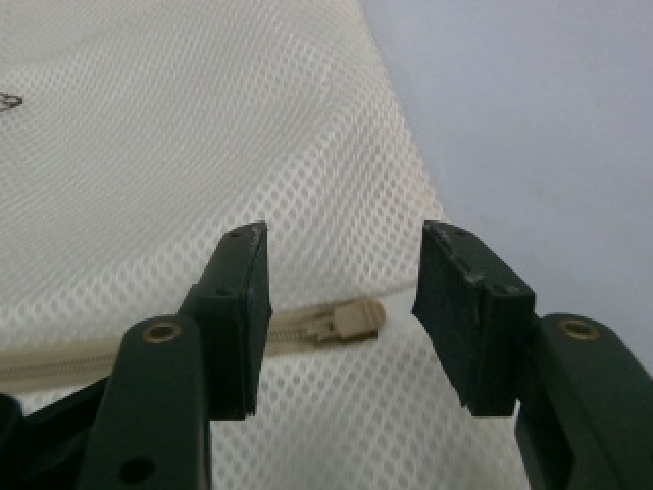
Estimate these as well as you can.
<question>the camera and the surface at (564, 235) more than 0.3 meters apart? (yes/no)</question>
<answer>No.</answer>
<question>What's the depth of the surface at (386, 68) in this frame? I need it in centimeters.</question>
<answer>21.0 centimeters.</answer>
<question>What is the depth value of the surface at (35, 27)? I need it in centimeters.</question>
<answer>26.4 centimeters.</answer>
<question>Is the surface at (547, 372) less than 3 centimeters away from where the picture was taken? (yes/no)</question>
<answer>No.</answer>
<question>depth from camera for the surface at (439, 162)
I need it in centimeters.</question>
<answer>18.0 centimeters.</answer>
